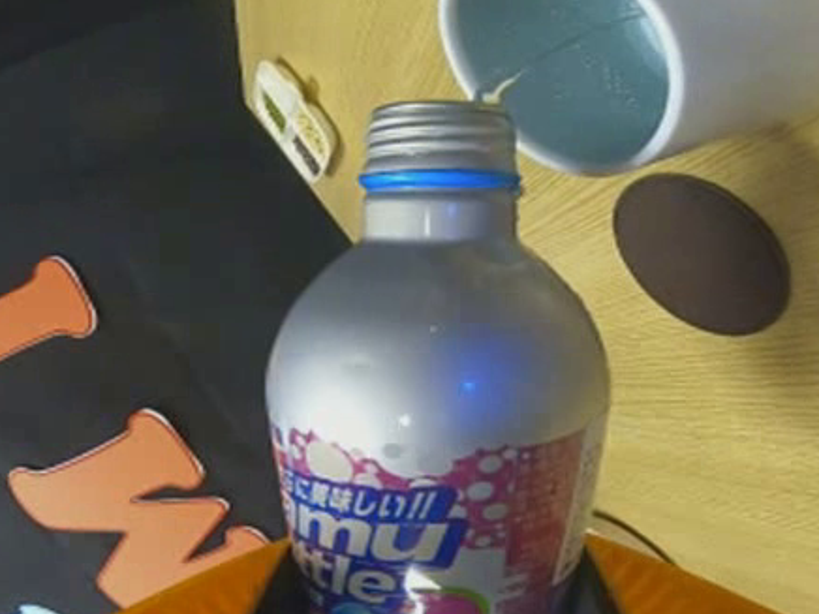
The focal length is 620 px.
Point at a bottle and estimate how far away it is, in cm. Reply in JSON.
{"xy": [438, 367], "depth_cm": 9.4}
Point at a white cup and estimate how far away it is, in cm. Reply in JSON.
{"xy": [679, 38], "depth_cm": 9.3}
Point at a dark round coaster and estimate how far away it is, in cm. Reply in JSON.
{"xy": [695, 245], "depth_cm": 22.3}
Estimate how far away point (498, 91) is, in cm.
14.5
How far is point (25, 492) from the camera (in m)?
0.60
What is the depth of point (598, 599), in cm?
10.8
